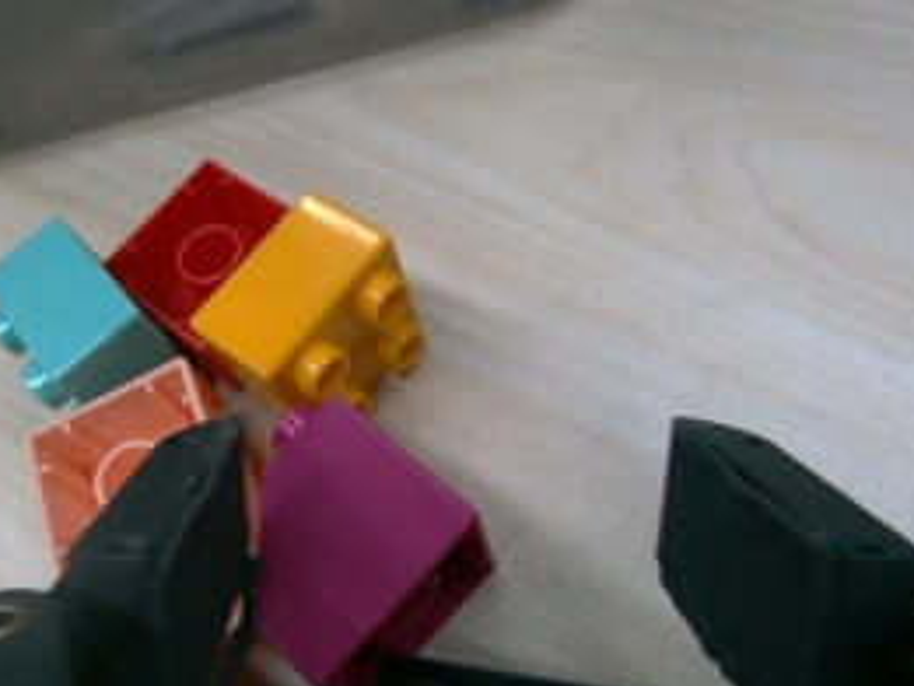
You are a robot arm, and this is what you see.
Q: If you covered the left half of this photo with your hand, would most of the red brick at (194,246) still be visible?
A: no
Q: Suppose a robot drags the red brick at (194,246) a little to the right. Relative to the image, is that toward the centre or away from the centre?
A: toward the centre
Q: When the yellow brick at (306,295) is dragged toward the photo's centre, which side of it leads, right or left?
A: right
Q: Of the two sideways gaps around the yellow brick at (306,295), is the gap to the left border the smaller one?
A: yes
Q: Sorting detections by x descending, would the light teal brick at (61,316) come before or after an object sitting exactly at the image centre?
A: after
